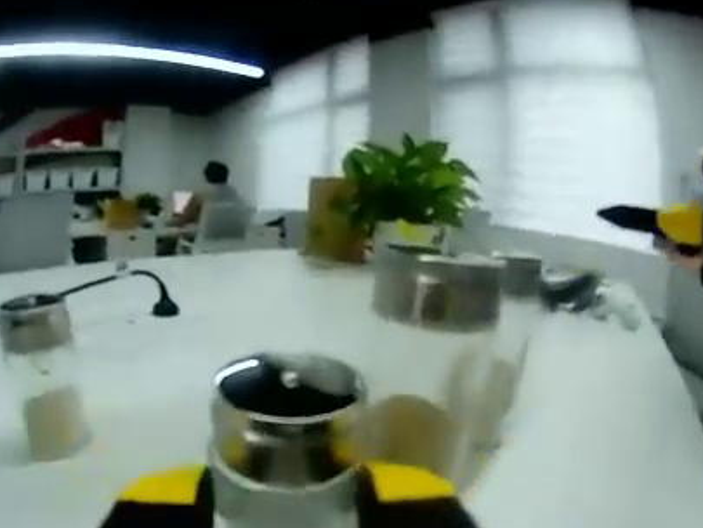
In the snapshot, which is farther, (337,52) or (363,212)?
(337,52)

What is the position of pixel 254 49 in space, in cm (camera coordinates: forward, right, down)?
(365.6, -101.6, -257.8)

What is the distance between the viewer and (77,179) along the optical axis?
3654mm

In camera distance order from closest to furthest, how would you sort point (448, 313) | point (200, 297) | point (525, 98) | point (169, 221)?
point (448, 313) → point (200, 297) → point (525, 98) → point (169, 221)

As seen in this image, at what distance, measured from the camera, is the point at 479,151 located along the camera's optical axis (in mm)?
2419

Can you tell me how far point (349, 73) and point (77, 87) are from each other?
3684mm

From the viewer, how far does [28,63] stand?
266.6cm

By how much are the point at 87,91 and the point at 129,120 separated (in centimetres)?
81.4

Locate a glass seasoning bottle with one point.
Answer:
[282,415]

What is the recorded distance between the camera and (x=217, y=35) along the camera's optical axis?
10.204ft

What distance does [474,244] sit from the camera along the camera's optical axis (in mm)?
1313

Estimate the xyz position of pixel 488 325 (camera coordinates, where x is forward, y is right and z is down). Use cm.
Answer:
(12.9, 5.2, 2.2)

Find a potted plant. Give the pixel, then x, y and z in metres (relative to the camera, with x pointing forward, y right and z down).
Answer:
(408,186), at (0.918, 0.151, -0.199)

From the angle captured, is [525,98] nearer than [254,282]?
No

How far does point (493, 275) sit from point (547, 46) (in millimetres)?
2745

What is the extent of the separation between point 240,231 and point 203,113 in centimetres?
364.3

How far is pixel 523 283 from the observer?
0.194 metres

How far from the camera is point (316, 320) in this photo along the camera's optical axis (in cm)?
46.9

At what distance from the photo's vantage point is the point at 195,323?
405mm
